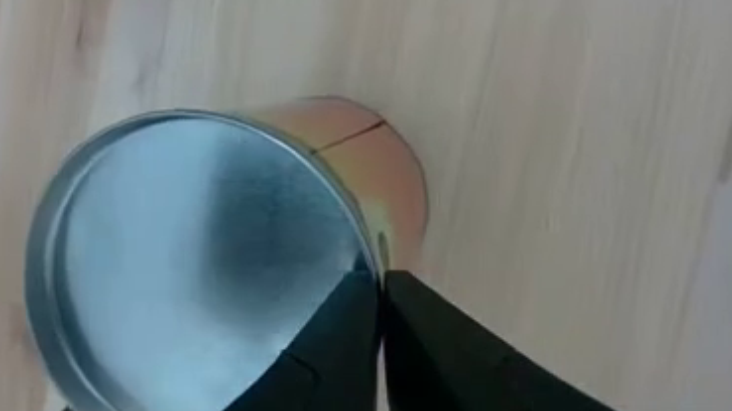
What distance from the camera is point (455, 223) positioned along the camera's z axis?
8.89 inches

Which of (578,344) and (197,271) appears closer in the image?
(197,271)

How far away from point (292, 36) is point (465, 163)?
0.07 meters

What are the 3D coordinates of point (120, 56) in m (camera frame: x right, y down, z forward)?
(-0.101, -0.061, 0.255)

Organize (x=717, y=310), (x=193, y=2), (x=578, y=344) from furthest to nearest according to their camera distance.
(x=717, y=310) → (x=578, y=344) → (x=193, y=2)

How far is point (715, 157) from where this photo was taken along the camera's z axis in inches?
9.03

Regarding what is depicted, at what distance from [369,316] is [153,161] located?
57 millimetres

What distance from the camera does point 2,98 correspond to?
0.25 m

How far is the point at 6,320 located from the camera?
0.27 metres

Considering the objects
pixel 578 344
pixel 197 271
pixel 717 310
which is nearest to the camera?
pixel 197 271

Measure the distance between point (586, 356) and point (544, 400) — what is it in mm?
184

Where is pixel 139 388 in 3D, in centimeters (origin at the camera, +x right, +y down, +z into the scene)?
(-4.5, 3.6, 12.4)

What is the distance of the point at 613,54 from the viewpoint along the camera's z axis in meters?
0.22

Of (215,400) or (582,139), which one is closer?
(215,400)

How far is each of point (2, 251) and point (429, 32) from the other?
0.645ft

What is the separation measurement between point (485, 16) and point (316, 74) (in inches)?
2.36

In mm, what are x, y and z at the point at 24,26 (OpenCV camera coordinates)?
(-140, -73, 250)

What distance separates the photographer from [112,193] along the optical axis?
120mm

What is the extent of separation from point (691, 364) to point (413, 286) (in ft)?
0.78

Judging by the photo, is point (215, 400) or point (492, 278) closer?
point (215, 400)

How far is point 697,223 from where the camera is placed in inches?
9.12

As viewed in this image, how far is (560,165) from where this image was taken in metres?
0.23

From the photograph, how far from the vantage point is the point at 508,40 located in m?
0.22
